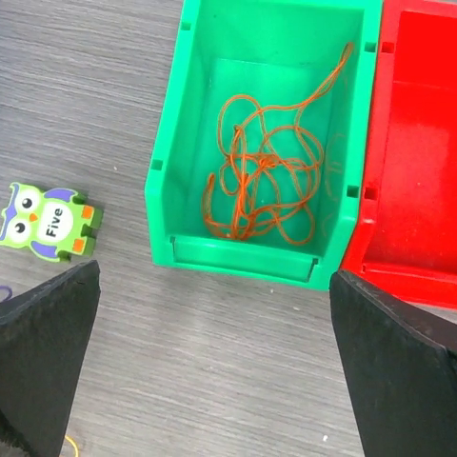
- Hey, how wide's the green owl block at (50, 223)? Answer in cm.
= 6.7
- how far away is the green owl block at (50, 223) from the camera in this shot
Answer in cm.
= 30.0
